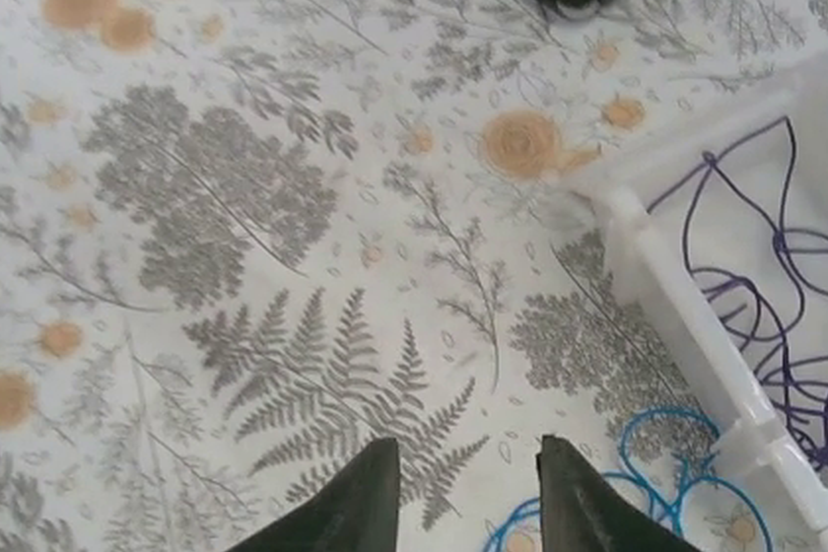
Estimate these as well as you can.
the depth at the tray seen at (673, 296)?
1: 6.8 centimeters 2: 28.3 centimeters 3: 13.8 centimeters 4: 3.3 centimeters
2

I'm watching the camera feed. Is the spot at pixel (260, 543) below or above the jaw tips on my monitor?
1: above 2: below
2

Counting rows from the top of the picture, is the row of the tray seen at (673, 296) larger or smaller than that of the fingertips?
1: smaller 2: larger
1

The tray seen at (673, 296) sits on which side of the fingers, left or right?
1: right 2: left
1

